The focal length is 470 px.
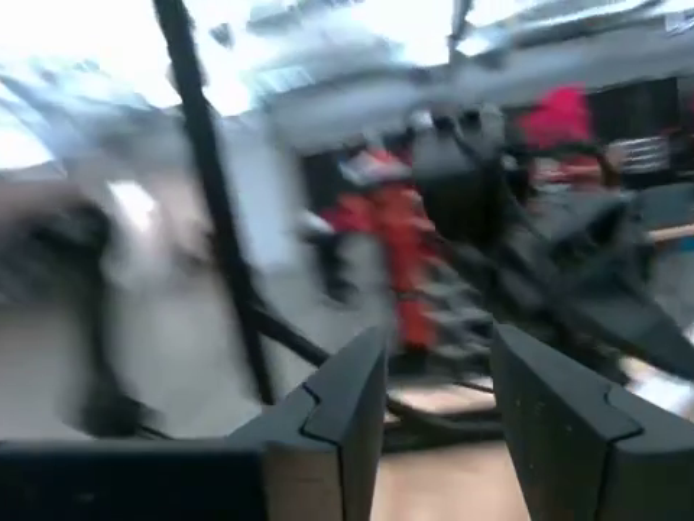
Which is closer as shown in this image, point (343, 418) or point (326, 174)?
point (343, 418)

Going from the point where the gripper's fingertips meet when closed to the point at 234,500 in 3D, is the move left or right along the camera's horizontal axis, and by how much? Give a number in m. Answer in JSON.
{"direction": "left", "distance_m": 0.029}

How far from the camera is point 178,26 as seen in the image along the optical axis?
0.583 meters

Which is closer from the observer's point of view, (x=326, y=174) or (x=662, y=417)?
(x=662, y=417)

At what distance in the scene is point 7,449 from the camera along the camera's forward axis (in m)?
0.036

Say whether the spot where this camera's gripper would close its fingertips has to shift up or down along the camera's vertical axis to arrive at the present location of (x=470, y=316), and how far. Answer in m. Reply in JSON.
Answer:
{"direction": "down", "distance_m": 0.253}

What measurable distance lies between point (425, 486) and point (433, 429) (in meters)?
0.081

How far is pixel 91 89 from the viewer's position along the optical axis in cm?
420.3

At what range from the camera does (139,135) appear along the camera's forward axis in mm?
4291

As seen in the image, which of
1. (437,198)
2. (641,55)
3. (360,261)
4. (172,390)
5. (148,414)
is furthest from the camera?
(641,55)

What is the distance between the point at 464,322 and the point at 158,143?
3347 mm

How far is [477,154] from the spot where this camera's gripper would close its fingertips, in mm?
218

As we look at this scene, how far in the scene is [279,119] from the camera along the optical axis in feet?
15.393

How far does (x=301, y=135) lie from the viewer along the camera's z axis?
15.422 ft

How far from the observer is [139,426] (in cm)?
73.9

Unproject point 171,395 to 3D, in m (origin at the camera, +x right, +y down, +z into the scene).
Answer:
(-1.243, 0.967, 3.433)

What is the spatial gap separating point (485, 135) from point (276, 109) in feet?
15.305

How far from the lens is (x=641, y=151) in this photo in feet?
12.837

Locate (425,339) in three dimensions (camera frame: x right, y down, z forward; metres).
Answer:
(0.457, 0.451, 2.632)

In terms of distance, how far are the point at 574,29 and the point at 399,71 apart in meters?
1.663

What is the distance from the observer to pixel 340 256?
4.123 m

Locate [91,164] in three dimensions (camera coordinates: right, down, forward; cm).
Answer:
(-222.9, -84.6, 429.5)

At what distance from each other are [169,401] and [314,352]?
9.981 feet

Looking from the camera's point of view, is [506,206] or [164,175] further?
[164,175]

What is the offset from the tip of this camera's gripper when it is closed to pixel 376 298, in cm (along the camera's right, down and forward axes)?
(17.2, 22.0, 280.0)

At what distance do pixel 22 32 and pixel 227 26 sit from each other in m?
1.540

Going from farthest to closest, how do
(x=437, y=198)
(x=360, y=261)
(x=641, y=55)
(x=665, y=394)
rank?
(x=641, y=55), (x=360, y=261), (x=437, y=198), (x=665, y=394)
